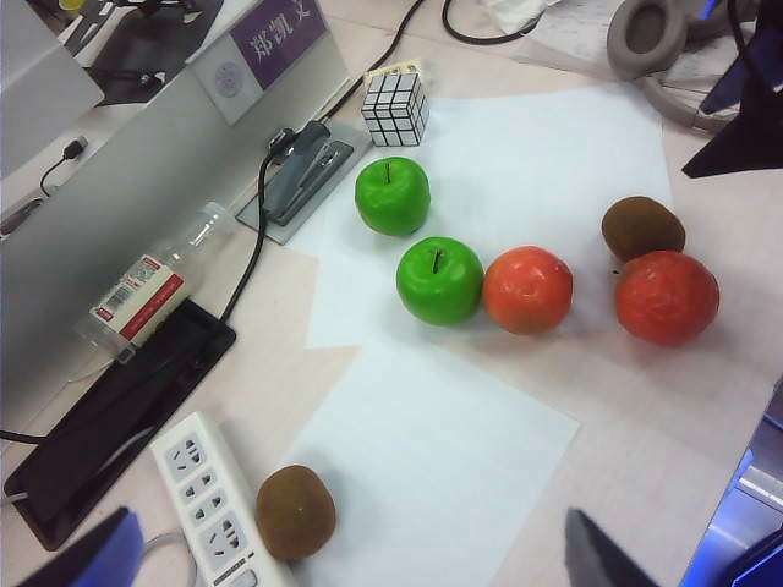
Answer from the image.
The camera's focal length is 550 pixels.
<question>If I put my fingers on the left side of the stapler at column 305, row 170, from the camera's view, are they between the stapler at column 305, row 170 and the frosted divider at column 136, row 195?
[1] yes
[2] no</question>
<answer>[1]</answer>
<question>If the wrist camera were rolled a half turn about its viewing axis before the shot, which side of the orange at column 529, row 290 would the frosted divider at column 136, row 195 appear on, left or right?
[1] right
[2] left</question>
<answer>[1]</answer>
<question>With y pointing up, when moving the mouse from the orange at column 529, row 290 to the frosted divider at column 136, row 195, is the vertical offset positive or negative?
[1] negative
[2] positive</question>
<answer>[2]</answer>
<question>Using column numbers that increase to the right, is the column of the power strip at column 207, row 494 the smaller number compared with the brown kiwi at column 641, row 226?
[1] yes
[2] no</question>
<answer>[1]</answer>
